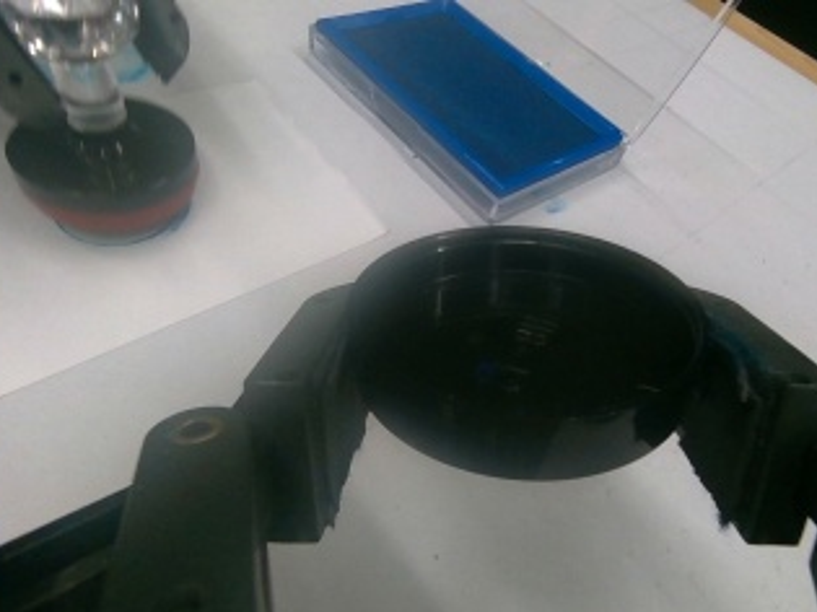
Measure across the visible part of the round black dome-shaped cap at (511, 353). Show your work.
Real size ≈ 5.0 cm
Edge pixels: (351, 353), (698, 353)
Size in the image = 698 - 351 = 347 px
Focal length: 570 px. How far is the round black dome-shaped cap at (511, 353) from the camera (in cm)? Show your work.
Distance = focal length · real size / size in the image = 570 · 5.0 / 347 = 8.2 cm
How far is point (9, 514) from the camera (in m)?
0.134
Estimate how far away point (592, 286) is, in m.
0.090
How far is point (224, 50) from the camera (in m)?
0.261
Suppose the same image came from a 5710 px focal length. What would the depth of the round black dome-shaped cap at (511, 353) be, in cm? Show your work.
Distance = focal length · real size / size in the image = 5710 · 5.0 / 347 = 82.3 cm
